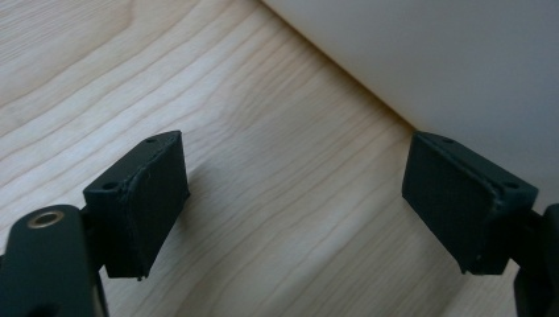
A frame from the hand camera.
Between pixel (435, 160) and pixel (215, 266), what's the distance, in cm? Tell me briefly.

Pixel (435, 160) and pixel (215, 266) are 7.5 cm apart.

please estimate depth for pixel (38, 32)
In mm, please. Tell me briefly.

Pixel (38, 32) lies at roughly 121 mm from the camera.

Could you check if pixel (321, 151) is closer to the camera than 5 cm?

no

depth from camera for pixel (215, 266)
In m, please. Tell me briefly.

The camera is separated from pixel (215, 266) by 0.095 m.

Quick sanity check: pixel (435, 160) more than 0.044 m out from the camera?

yes

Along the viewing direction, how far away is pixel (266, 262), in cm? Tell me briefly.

The depth of pixel (266, 262) is 9.6 cm.

